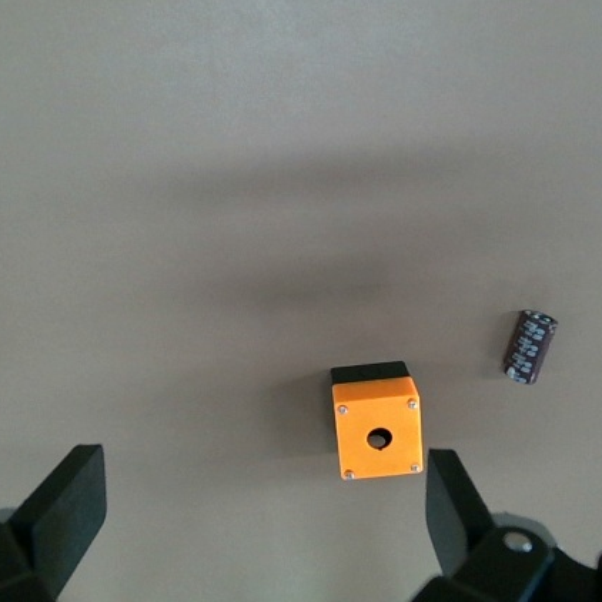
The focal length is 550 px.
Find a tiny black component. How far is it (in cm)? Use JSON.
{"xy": [384, 370], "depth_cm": 50.8}
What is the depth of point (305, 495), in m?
0.563
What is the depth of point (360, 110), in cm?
45.1
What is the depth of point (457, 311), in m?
0.505
